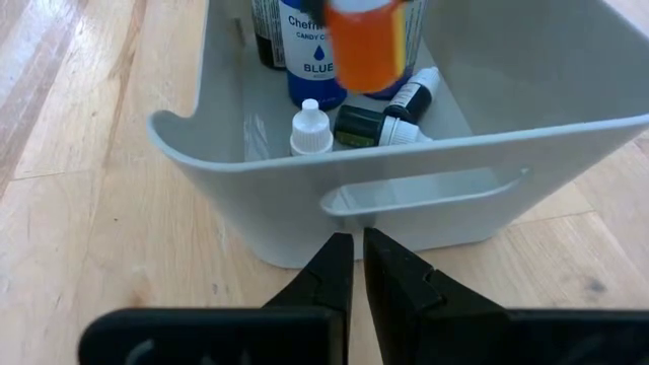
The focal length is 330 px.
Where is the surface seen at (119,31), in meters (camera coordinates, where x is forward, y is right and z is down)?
(0.241, -0.153, -0.113)

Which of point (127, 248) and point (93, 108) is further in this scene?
point (93, 108)

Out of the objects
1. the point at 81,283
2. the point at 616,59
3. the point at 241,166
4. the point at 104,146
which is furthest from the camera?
the point at 104,146

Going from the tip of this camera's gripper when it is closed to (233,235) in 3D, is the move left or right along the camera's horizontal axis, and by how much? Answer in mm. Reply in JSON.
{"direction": "left", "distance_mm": 52}

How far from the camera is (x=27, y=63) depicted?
221 millimetres

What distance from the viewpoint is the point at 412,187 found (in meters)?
0.16

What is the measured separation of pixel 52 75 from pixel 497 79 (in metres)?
0.27

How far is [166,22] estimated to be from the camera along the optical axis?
24.7 centimetres

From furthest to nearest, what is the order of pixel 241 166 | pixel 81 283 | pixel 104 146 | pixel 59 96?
pixel 59 96 → pixel 104 146 → pixel 81 283 → pixel 241 166

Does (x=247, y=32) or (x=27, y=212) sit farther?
(x=247, y=32)

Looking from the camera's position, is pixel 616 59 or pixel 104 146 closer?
pixel 616 59

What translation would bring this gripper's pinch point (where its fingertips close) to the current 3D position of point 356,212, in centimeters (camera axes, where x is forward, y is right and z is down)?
(-1.0, -0.1, -1.0)

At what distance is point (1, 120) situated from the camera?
192 millimetres

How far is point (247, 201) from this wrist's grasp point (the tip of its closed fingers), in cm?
4.2

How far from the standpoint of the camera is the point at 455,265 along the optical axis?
0.14 m

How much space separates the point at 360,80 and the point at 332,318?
0.06m

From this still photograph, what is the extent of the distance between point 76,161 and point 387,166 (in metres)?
0.18

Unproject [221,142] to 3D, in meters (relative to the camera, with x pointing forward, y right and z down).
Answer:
(0.134, -0.043, -0.017)

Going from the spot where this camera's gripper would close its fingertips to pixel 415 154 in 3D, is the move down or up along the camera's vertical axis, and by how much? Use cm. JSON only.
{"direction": "up", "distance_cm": 2.5}

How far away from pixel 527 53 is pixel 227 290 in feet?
0.52

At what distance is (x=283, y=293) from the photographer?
0.07 m

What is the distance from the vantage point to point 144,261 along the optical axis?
143mm

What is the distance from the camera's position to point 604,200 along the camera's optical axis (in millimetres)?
157

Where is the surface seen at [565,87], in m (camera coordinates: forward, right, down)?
(0.119, 0.088, -0.036)

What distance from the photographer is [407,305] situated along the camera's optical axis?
6.6cm

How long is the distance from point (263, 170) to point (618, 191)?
17.9 cm

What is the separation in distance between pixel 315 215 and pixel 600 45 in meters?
0.11
